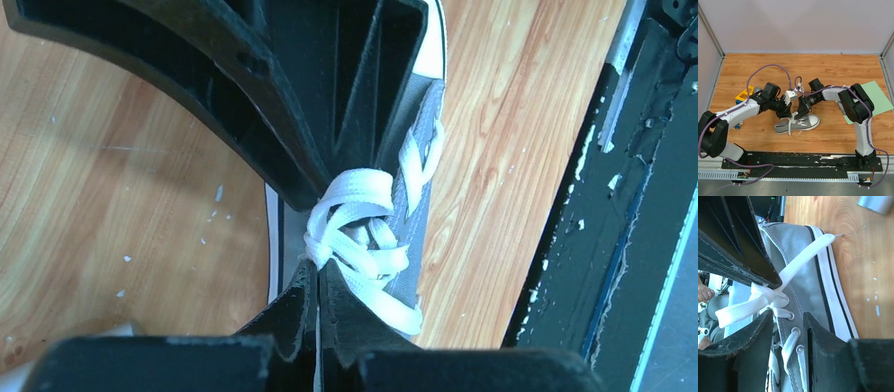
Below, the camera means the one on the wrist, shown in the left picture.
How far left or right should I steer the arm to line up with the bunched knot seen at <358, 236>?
That's 1.5 cm to the right.
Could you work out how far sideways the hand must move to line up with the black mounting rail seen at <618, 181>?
Close to 22.4 cm to the right.
